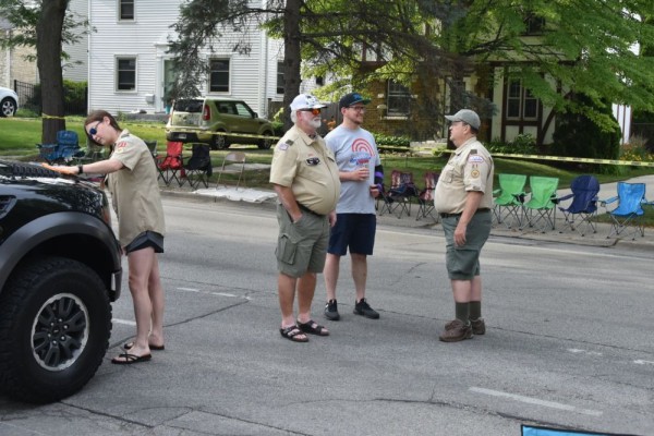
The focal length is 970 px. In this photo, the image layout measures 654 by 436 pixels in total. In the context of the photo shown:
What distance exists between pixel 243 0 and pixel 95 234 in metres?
14.9

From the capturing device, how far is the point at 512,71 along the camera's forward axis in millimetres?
23797

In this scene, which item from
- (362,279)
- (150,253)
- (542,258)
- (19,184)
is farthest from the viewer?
(542,258)

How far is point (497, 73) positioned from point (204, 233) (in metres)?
15.8

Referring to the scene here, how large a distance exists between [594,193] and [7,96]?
23.3 meters

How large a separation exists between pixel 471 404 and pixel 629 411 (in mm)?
964

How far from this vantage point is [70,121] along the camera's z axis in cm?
3600

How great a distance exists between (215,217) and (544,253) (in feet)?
17.8

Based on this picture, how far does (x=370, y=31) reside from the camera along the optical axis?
760 inches

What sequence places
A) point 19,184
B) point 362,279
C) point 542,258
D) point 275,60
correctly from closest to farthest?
point 19,184, point 362,279, point 542,258, point 275,60

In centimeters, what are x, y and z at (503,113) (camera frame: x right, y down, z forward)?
(581, -344, 3219)

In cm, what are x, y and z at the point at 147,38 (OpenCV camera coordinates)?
(-743, -743, 4041)

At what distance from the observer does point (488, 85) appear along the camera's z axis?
27.3 m

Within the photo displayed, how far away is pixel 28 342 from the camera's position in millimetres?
5445

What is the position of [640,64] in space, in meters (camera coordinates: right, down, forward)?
(6.84, -3.34, 21.27)

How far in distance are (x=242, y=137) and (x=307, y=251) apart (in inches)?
949

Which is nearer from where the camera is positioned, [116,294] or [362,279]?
[116,294]

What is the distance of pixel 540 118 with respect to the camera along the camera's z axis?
3150 centimetres

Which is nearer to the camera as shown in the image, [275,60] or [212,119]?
[212,119]

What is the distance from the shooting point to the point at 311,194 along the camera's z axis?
7309mm

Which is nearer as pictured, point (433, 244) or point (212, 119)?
point (433, 244)

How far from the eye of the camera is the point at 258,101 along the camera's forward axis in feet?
127

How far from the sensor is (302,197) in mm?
7320
